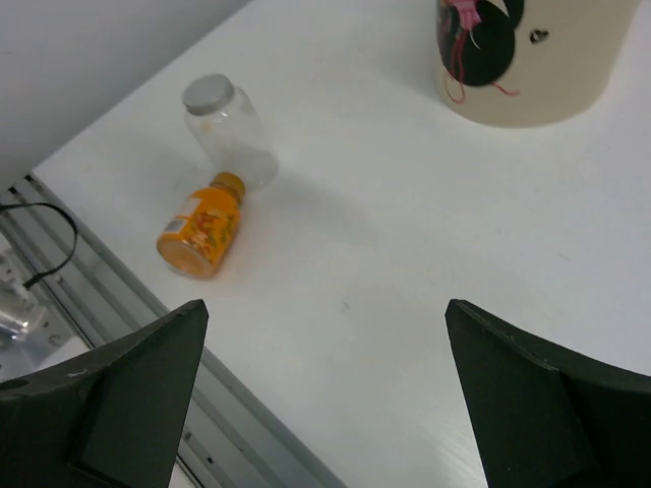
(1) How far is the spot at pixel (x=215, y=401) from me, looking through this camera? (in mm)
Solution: around 363 millimetres
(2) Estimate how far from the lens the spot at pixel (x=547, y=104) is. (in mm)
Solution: around 434 millimetres
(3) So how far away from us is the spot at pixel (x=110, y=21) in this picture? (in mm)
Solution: around 659 millimetres
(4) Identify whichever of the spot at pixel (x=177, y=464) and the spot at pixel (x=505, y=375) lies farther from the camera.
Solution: the spot at pixel (x=177, y=464)
